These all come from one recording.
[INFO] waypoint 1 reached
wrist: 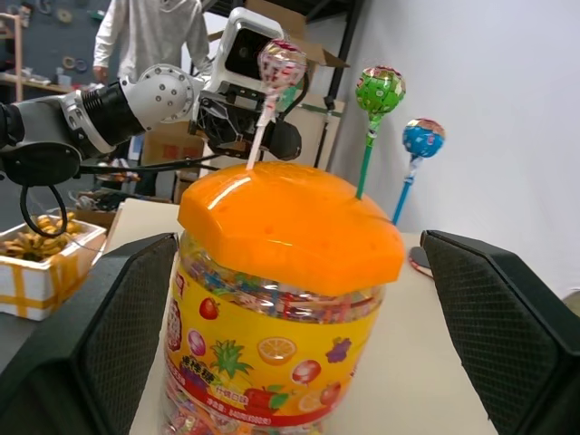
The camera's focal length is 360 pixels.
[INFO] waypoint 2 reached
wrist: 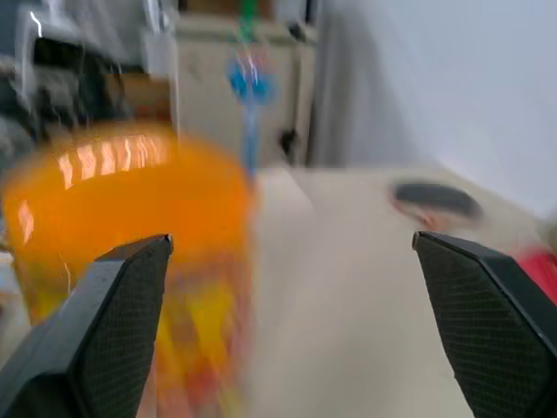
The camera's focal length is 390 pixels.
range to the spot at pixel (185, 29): 35.8 in
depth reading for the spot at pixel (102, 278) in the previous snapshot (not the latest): 2.8 in
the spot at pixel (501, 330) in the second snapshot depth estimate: 2.6 in
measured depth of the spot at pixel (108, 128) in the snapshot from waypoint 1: 14.3 in
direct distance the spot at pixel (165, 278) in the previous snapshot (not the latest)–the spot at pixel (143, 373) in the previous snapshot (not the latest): 1.0 in
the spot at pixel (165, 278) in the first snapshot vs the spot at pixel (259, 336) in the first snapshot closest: the spot at pixel (165, 278) in the first snapshot
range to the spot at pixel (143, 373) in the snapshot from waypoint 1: 3.0 in
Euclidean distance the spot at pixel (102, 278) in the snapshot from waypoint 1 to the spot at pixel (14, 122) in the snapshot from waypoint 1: 13.2 in
